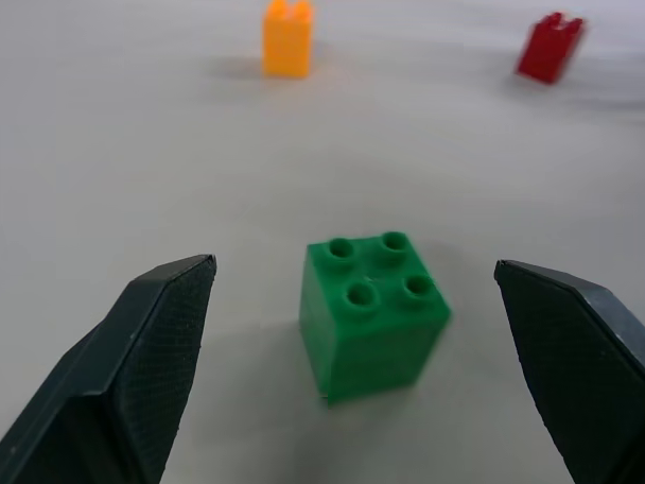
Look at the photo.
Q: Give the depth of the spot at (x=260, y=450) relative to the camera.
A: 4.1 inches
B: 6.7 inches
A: A
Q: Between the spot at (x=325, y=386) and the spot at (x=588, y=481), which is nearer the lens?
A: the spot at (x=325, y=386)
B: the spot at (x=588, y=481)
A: B
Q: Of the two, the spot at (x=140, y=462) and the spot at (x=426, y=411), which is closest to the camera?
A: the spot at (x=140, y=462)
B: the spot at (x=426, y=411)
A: A
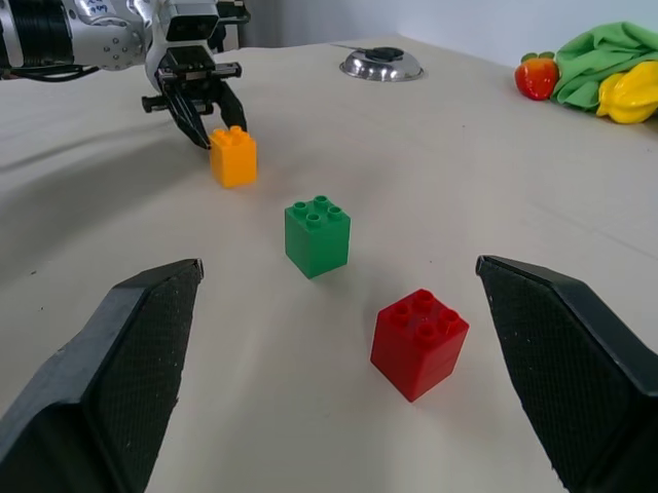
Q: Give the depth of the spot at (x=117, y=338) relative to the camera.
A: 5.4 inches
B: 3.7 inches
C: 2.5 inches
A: C
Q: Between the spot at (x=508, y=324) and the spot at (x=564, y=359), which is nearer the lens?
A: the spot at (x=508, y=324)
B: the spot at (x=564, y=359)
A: B
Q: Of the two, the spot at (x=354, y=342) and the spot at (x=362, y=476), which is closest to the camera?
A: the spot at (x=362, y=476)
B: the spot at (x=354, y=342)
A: A
